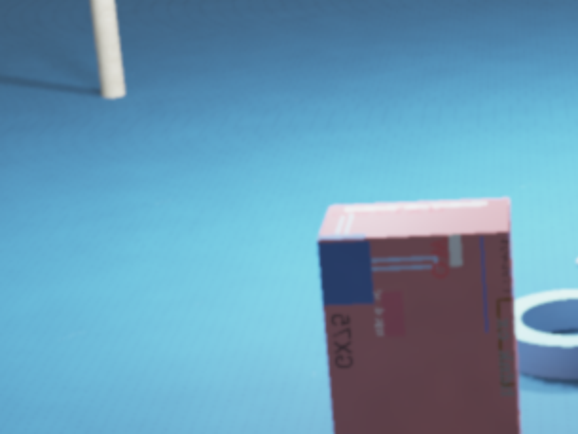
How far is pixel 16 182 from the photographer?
1.750 meters

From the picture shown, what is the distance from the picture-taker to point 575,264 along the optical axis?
1.358m

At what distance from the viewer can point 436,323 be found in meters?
0.929

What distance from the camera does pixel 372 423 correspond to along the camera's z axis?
95.2 cm

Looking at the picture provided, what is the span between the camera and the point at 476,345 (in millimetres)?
930

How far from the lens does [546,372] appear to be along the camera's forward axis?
44.94 inches

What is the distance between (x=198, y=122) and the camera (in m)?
1.937

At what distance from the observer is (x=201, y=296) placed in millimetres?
1364
